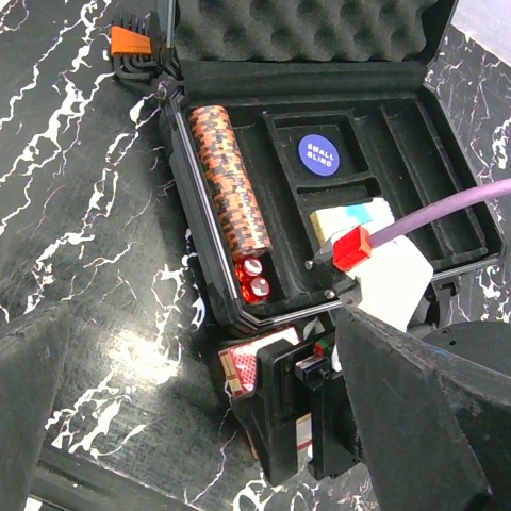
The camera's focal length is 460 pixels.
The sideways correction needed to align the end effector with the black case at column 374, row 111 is 18.5 cm to the right.
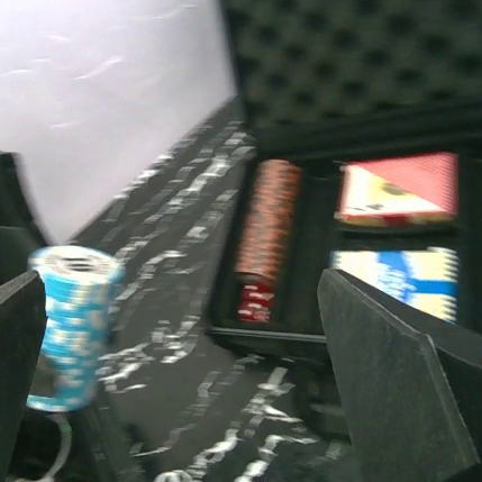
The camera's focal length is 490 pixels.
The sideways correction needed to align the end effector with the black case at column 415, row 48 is 21.1 cm to the right.
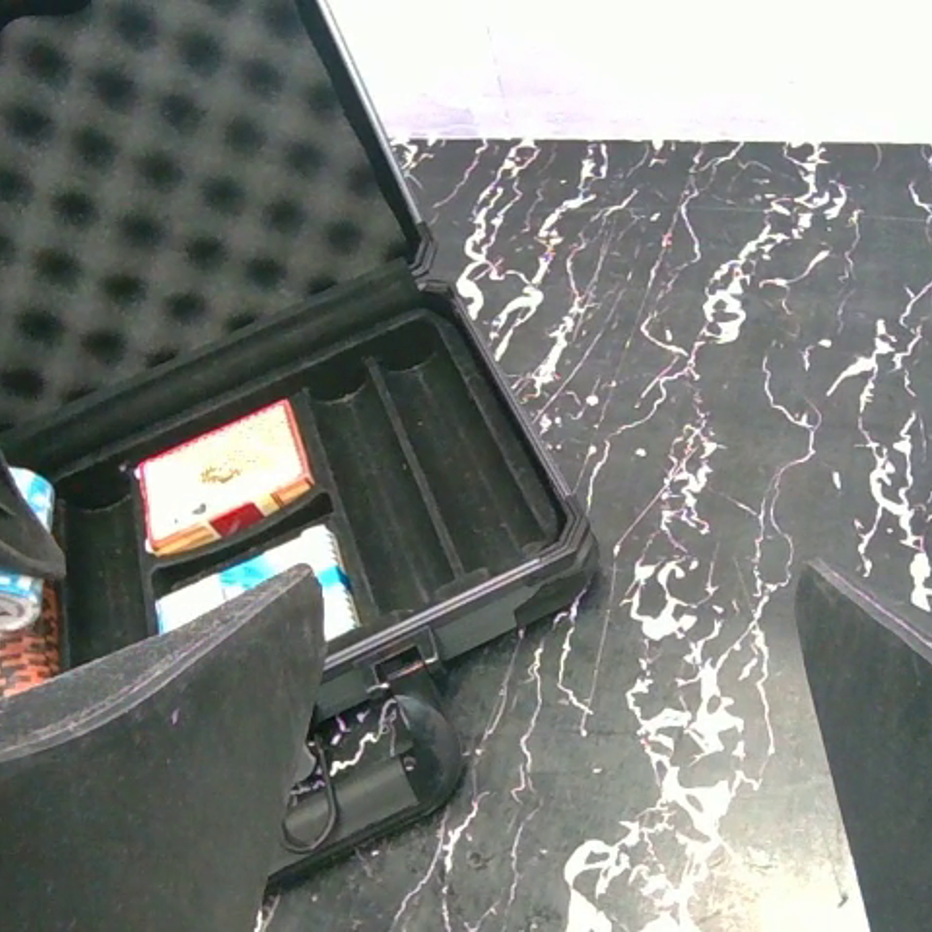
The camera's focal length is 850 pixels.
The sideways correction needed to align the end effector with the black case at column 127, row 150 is 24.2 cm to the left.
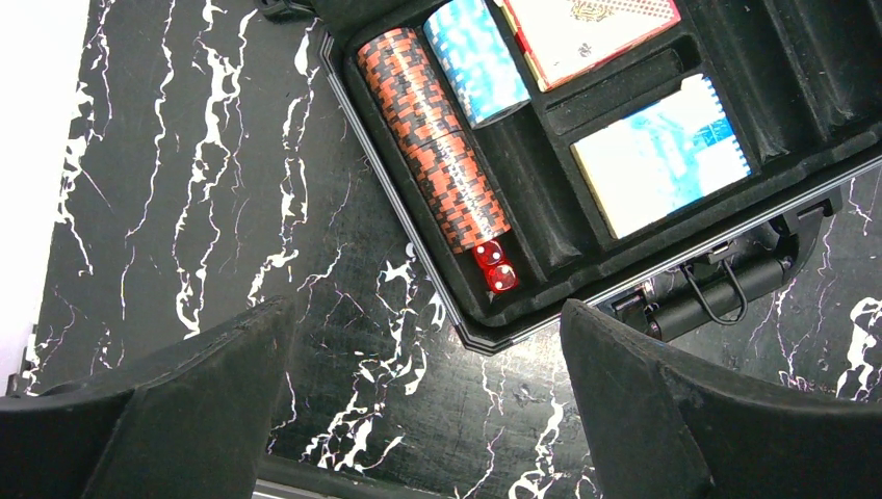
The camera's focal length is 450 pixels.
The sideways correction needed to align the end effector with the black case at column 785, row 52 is 21.7 cm to the right.
